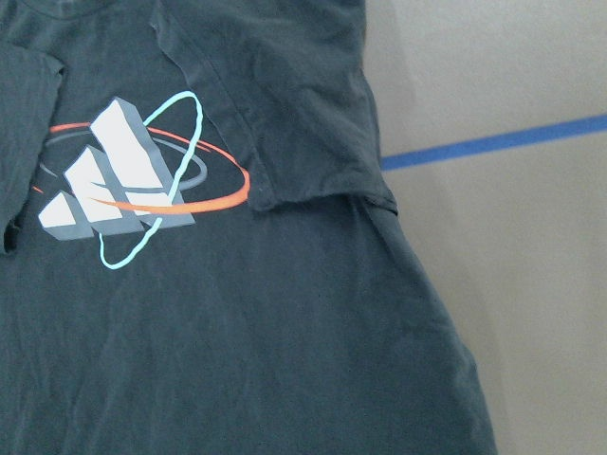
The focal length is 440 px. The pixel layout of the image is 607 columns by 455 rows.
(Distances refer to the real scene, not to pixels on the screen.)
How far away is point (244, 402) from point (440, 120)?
9.82 inches

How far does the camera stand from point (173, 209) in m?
0.354

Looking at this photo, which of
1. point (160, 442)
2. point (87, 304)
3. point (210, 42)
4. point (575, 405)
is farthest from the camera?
point (87, 304)

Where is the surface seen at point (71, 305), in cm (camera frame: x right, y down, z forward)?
(-20.9, 7.1, 39.2)

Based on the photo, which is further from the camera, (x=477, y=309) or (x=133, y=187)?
(x=133, y=187)

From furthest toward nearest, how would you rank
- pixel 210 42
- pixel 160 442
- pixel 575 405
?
pixel 160 442 > pixel 210 42 > pixel 575 405

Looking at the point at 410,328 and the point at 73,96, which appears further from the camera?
the point at 73,96

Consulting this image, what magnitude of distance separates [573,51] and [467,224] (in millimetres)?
119

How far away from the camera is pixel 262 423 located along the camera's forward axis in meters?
0.330

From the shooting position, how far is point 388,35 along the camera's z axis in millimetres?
297

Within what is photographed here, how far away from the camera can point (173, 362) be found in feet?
1.169

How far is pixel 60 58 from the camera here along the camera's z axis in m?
0.386

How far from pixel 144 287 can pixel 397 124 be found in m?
0.240

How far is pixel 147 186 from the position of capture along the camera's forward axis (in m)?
0.362

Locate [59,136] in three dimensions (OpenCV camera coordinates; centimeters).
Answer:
(-21.9, -8.1, 39.1)

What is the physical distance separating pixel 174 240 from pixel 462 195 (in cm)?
22.1

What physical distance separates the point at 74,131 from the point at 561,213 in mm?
385

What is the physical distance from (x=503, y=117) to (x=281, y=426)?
10.39 inches

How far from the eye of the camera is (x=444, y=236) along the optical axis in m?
0.289

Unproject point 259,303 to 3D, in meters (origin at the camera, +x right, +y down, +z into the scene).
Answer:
(-0.034, 0.058, 0.329)

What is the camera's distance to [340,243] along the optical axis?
0.306m

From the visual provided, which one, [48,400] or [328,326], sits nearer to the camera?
[328,326]

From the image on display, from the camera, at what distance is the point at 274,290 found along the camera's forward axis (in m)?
0.325
